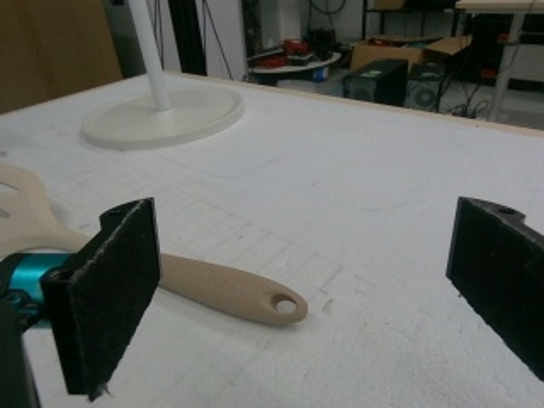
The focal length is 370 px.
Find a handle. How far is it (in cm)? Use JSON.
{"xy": [226, 288], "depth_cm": 19.5}
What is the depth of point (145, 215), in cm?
9.2
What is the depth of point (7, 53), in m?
1.534
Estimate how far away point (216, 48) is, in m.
2.231
